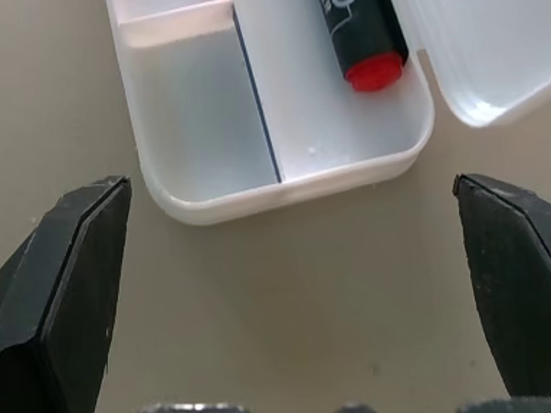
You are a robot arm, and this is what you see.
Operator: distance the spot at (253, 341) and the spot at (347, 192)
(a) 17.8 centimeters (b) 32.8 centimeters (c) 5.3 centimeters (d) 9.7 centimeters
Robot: c
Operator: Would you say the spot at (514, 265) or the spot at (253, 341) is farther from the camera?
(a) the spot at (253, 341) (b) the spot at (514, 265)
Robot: a
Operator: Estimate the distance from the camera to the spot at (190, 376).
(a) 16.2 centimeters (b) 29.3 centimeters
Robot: a
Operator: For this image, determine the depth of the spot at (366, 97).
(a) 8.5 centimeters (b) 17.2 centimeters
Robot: b
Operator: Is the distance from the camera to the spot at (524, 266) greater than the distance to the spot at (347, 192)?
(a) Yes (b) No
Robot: b
